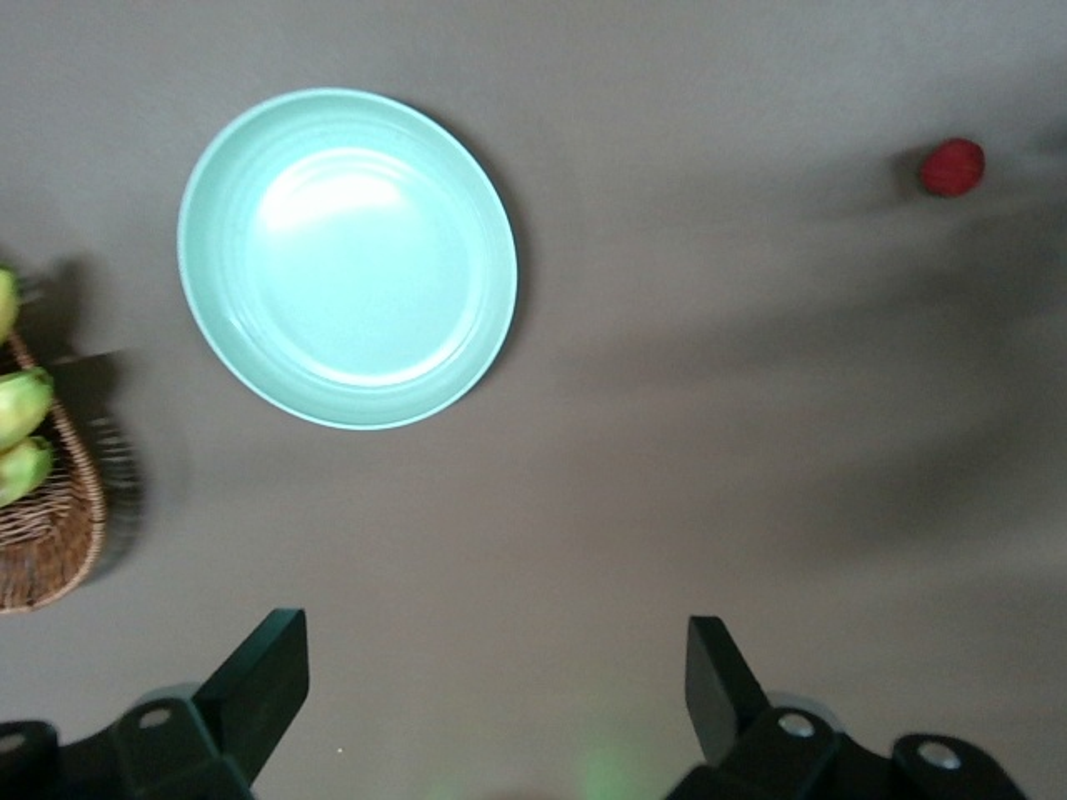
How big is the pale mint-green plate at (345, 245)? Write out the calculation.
Real span ≈ 19.7 cm
Edge pixels: (347, 90), (347, 427)
Span in the image = 427 - 90 = 337 px
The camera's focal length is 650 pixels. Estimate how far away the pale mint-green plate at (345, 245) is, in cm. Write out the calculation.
Depth = focal length * real span / span in the image = 650 * 19.7 / 337 = 38.0 cm
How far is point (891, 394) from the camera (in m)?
0.432
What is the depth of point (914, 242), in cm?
39.6
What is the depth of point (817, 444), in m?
0.445
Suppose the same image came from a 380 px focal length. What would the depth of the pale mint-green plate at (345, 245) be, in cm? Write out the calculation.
Depth = focal length * real span / span in the image = 380 * 19.7 / 337 = 22.2 cm
